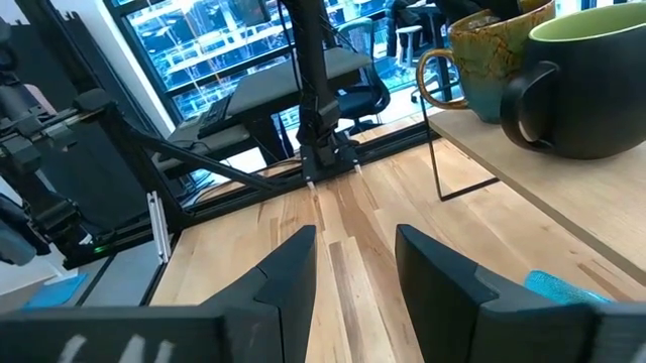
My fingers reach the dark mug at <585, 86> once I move 17.8 cm to the right, 3.8 cm up and 15.2 cm forward.
